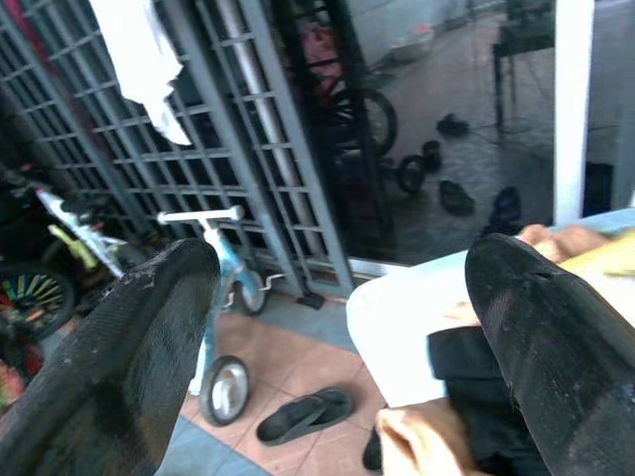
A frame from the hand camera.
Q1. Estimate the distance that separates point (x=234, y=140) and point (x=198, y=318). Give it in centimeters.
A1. approx 104.9 centimeters

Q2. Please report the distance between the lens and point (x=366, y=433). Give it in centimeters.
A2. The depth is 90.5 centimeters.

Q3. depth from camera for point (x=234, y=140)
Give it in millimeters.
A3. I'd estimate 1077 millimeters.

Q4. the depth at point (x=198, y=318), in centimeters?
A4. Close to 8.8 centimeters.

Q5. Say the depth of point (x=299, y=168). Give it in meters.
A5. Its depth is about 1.065 meters.

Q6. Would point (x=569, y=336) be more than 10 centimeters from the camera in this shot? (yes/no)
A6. No

